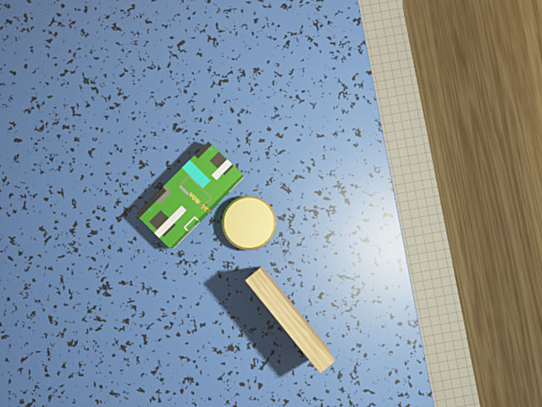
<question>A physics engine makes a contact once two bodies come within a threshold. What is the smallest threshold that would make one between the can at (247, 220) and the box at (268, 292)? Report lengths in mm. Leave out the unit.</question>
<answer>28</answer>
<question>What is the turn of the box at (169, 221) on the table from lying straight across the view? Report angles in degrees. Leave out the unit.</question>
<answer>46</answer>
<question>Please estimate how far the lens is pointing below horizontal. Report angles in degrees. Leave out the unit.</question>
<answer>85</answer>
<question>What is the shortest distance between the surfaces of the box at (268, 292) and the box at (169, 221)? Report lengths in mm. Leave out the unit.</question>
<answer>117</answer>
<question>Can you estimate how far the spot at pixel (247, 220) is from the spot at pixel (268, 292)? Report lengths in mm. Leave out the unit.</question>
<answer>141</answer>
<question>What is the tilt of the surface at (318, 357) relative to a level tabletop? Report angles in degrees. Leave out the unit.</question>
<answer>0</answer>
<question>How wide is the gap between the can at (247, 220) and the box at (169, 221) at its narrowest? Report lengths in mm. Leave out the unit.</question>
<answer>16</answer>
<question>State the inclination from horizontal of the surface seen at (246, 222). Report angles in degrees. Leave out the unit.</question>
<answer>0</answer>
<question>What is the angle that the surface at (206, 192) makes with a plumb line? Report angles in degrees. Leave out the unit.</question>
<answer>90</answer>
